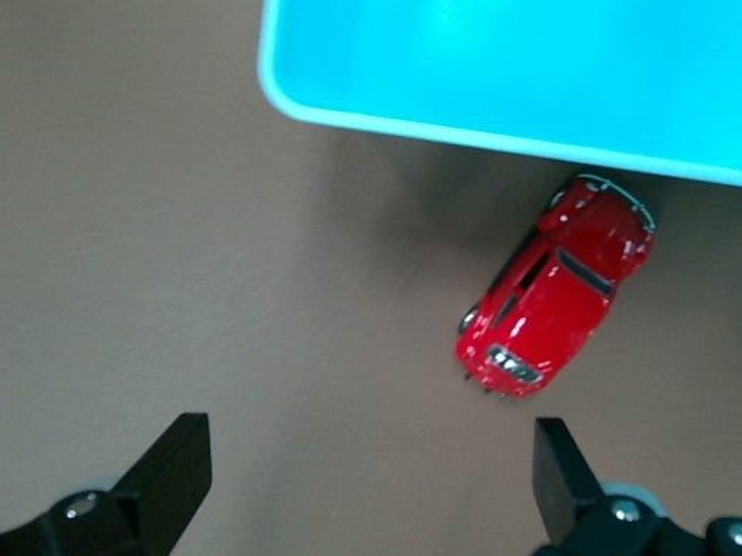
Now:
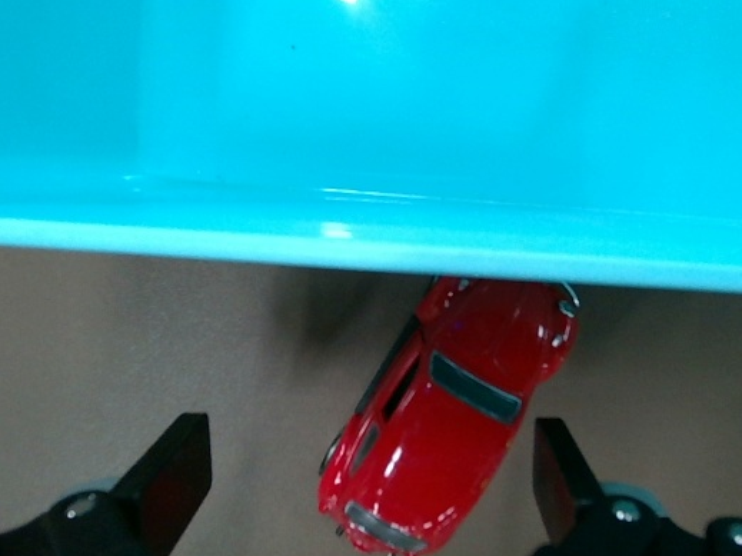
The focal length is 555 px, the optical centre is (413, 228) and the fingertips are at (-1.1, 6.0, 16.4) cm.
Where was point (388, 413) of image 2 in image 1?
[525, 285]
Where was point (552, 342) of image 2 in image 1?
[637, 249]
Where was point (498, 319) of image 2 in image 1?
[602, 229]
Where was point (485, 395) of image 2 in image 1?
[592, 278]
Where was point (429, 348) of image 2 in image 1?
[555, 244]
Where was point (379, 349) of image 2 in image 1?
[503, 253]
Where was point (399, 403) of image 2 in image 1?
[534, 278]
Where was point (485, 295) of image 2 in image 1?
[594, 214]
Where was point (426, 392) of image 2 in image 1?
[554, 272]
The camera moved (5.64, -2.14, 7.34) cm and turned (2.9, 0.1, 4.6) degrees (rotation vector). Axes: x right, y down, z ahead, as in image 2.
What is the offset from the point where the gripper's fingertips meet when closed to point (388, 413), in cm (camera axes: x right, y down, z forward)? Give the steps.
In image 1: (525, 285)
Lens distortion: small
With the camera's turn undone = (525, 285) rotated by (-2.9, -0.1, -4.6) degrees = (530, 304)
Shift in x = 530 - 388 = 142 px
Pixels from centre = 530 - 413 = 117 px
Depth = (focal length * move right - pixels from centre * move ahead) / shift = (555 * 5.64 - 117 * 7.34) / 142 = (3130.2 - 858.78) / 142 = 2271.42 / 142 = 16.0 cm
Right of the camera = (x - centre x) * depth / focal length = (388 - 413) * 16.0 / 555 = -0.7 cm
Down from the camera = (y - centre y) * depth / focal length = (413 - 228) * 16.0 / 555 = 5.3 cm
From the fingertips = (right, down, depth) - fingertips = (-0.7, 5.3, 16.0) - (-1.1, 6.0, 16.4) = (0.4, -0.7, -0.4) cm
Between the fingers? yes
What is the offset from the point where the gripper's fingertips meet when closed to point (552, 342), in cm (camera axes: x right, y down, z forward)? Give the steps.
In image 1: (637, 249)
Lens distortion: small
With the camera's turn undone = (637, 249) rotated by (-2.9, -0.1, -4.6) degrees = (638, 259)
Shift in x = 638 - 552 = 86 px
Pixels from centre = 638 - 413 = 225 px
Depth = (focal length * move right - pixels from centre * move ahead) / shift = (555 * 5.64 - 225 * 7.34) / 86 = (3130.2 - 1651.5) / 86 = 1478.7 / 86 = 17.2 cm
Right of the camera = (x - centre x) * depth / focal length = (552 - 413) * 17.2 / 555 = 4.3 cm
Down from the camera = (y - centre y) * depth / focal length = (342 - 228) * 17.2 / 555 = 3.5 cm
From the fingertips = (right, down, depth) - fingertips = (4.3, 3.5, 17.2) - (-1.1, 6.0, 16.4) = (5.4, -2.5, 0.8) cm
Between the fingers? no
